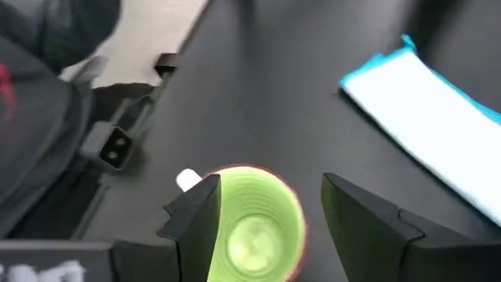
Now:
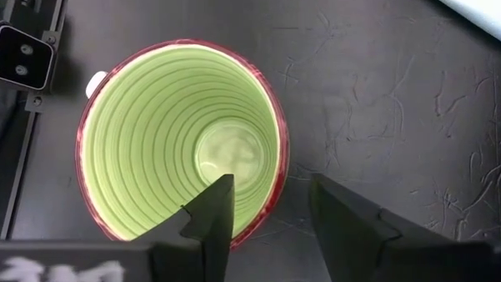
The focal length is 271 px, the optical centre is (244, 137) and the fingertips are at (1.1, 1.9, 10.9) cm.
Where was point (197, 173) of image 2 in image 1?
[228, 256]
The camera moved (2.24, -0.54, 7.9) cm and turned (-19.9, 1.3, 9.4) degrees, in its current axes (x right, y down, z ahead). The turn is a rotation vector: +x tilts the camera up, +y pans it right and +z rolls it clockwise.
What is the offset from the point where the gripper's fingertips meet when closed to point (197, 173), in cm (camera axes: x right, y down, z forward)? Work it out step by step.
Match in image 1: (228, 256)
Lens distortion: small
Corrected for the turn = (228, 256) rotated by (19.9, -1.3, -9.4) degrees = (234, 157)
Disparity in x = 234 - 197 = 37 px
Pixels from centre = 234 - 244 = -10 px
Depth = (focal length * move right - pixels from centre * move ahead) / disparity = (271 * 2.24 - (-10) * 7.9) / 37 = (607.04 - (-79)) / 37 = 686.04 / 37 = 18.5 cm
Right of the camera = (x - centre x) * depth / focal length = (197 - 244) * 18.5 / 271 = -3.2 cm
Down from the camera = (y - centre y) * depth / focal length = (173 - 137) * 18.5 / 271 = 2.5 cm
Offset = (right, down, depth) - fingertips = (-3.2, 2.5, 18.5) - (1.1, 1.9, 10.9) = (-4.3, 0.6, 7.6) cm
Between the fingers? no
